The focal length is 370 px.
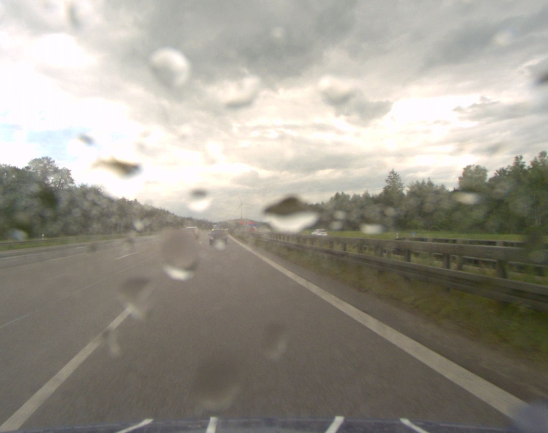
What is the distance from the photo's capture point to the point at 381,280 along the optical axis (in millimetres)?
9570

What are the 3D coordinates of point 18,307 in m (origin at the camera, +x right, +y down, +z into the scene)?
(-5.73, 2.04, 7.38)

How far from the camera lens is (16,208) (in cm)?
5650

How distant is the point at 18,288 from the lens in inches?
392

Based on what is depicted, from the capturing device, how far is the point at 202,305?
25.1 feet

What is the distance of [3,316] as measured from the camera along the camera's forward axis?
6.57 meters

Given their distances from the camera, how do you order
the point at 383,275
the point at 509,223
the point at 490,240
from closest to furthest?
the point at 383,275 < the point at 490,240 < the point at 509,223

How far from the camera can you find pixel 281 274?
12809 millimetres

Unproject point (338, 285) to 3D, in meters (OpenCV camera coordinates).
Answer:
(1.57, 1.85, 10.19)

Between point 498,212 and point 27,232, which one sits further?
point 498,212

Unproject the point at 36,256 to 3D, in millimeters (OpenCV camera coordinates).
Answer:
(-15858, 2651, 22288)

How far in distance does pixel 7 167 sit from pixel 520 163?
96.2m

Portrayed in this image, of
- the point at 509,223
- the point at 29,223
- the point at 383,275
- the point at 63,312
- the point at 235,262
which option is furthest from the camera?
the point at 509,223

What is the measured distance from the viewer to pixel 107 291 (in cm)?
936

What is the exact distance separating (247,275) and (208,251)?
12.4 meters

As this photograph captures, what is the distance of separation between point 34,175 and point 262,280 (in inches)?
2683

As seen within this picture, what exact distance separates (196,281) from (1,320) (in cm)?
549

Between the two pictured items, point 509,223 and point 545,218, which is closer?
point 509,223

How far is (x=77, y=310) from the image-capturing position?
7079 mm

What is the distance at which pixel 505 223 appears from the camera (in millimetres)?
70109

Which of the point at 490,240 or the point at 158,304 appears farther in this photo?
the point at 490,240

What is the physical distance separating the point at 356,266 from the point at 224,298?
12.3 feet

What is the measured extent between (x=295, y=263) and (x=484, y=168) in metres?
77.9
